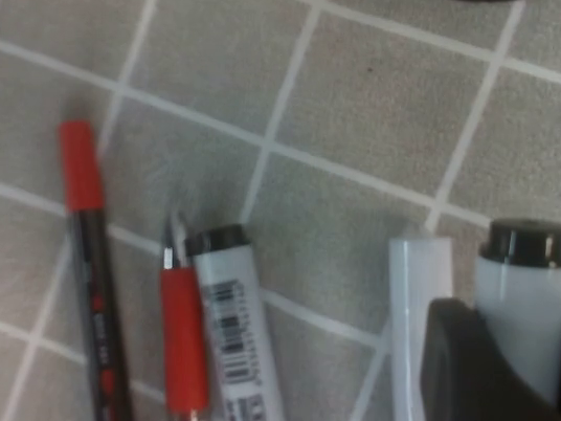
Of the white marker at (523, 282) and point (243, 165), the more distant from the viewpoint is point (243, 165).
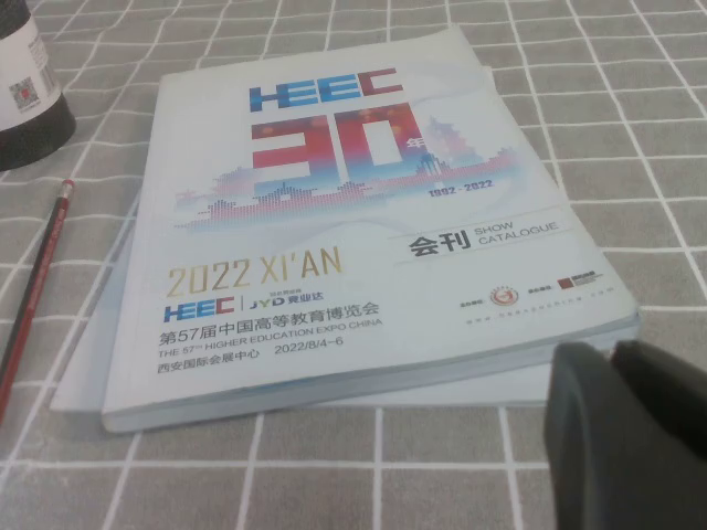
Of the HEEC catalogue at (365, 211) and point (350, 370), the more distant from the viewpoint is the HEEC catalogue at (365, 211).
